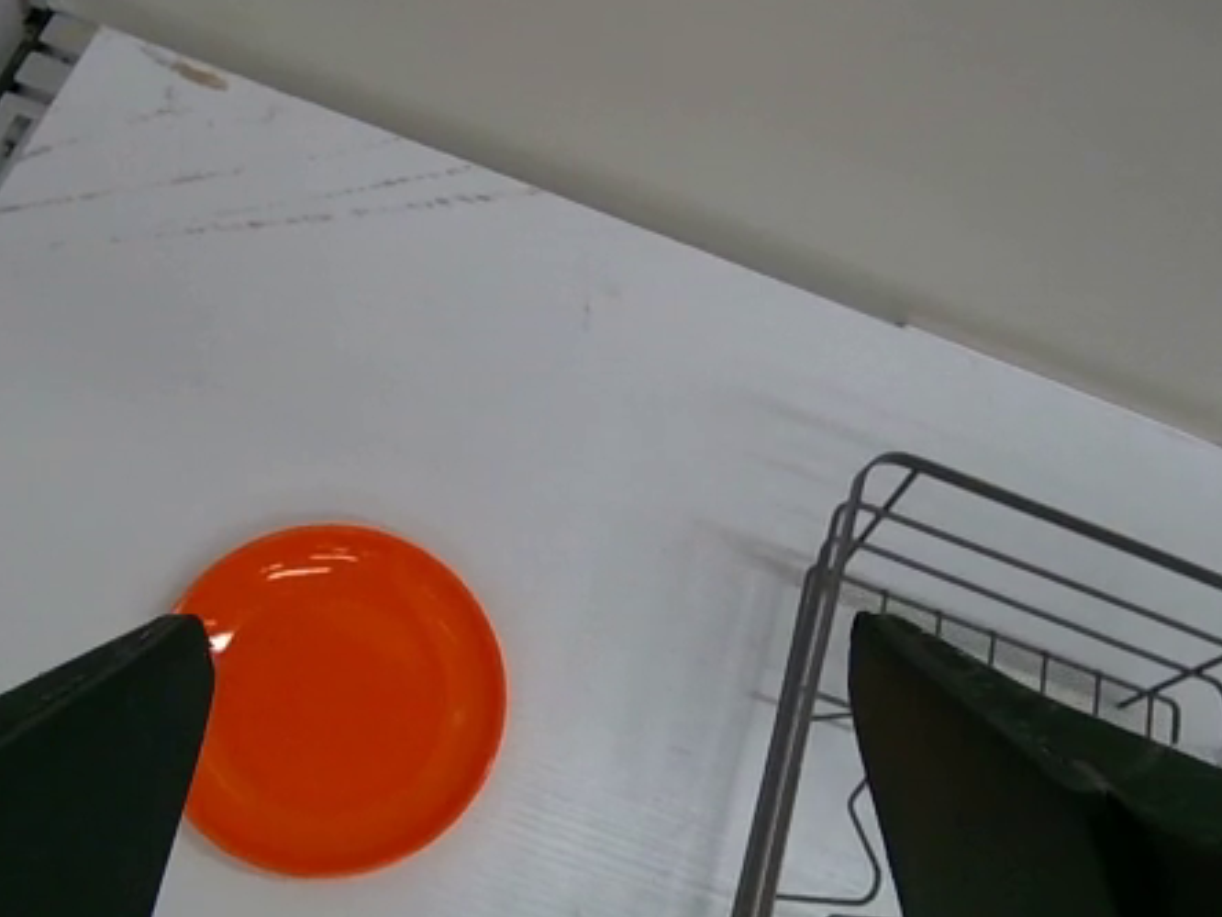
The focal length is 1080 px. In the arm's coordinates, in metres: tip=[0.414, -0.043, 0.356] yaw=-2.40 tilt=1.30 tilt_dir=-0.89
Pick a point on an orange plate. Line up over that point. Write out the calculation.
Orange plate: at (350, 744)
Going straight down, the gripper lands at: (361, 864)
Offset right in the picture: about -0.008 m
Offset up in the picture: about 0.051 m
Picture right, in the arm's axes = (cos(yaw), sin(yaw)) = (cos(-2.40), sin(-2.40)) = (-0.737, -0.675)
Picture up, in the arm's axes = (-sin(yaw), cos(yaw)) = (0.675, -0.737)
Move = offset right * picture right + offset up * picture up = -0.008 * (-0.737, -0.675) + 0.051 * (0.675, -0.737) = (0.040, -0.032) m
Target = tip + move = (0.414, -0.043) + (0.040, -0.032) = (0.454, -0.075) m
Length of the move = sqrt(0.040^2 + (-0.032)^2) = 0.051 m
Lined up already (within 0.02 m)? 0.051 >= 0.02, so no
